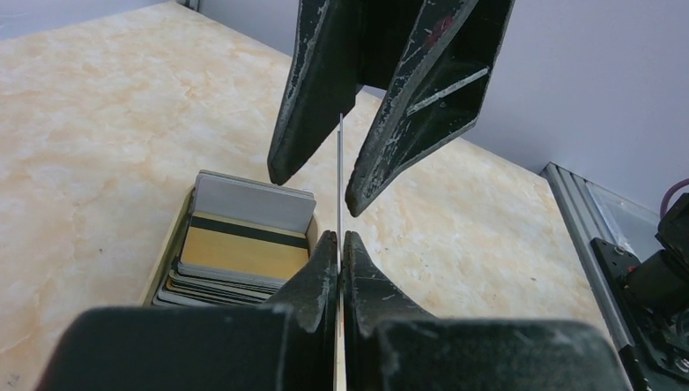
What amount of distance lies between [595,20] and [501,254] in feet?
1.365

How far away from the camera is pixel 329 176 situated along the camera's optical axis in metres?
0.420

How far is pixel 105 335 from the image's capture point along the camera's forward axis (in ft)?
0.104

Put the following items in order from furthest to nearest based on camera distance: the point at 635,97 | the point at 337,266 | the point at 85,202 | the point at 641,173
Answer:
the point at 641,173 → the point at 635,97 → the point at 85,202 → the point at 337,266

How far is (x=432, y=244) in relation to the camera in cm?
40.1

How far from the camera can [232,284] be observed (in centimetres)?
24.6

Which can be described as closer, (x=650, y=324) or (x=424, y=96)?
(x=424, y=96)

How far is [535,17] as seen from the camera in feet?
1.933

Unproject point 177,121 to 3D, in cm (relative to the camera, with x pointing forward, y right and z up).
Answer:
(39.2, -17.4, 7.7)

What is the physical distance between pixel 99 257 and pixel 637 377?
485 mm

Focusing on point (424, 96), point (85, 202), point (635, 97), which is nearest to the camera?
point (424, 96)

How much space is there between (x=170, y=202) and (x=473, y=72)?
25.9cm

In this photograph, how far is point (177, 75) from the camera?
1.496ft

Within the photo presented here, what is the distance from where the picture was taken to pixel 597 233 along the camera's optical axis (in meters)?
0.568

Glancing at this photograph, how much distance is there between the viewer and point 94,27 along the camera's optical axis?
0.466m

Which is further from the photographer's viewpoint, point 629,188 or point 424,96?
point 629,188

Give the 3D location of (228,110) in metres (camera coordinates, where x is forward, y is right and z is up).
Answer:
(0.440, -0.135, 0.099)

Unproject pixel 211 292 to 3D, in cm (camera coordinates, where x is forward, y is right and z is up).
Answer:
(24.1, -8.4, -6.1)

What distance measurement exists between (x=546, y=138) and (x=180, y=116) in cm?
61.7

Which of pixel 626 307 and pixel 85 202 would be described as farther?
pixel 626 307

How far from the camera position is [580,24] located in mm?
581

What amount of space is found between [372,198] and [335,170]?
311 mm

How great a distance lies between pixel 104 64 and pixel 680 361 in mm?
689
